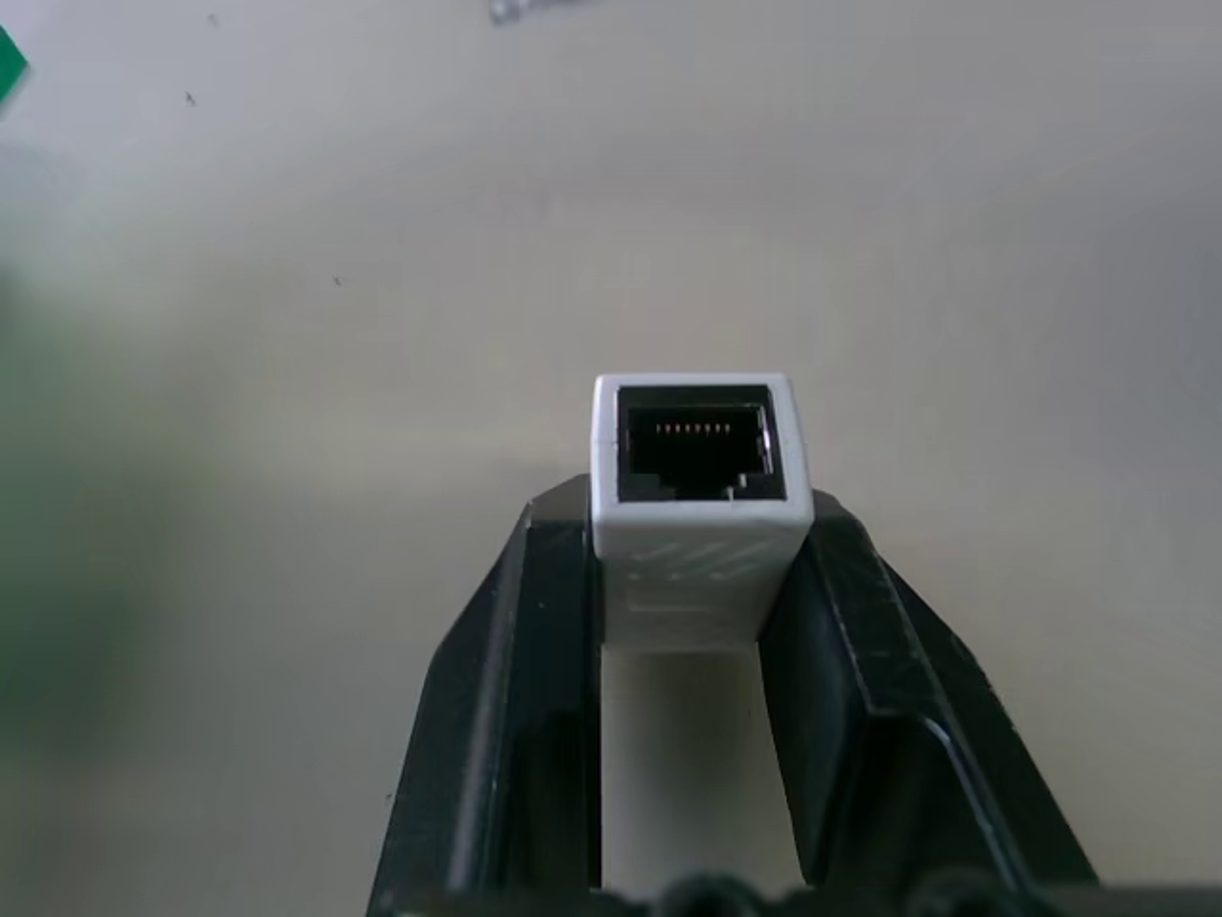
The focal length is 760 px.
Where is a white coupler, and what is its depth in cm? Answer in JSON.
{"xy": [694, 474], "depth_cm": 8.2}
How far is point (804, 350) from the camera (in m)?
0.115
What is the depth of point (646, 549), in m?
0.075
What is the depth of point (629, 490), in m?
0.074
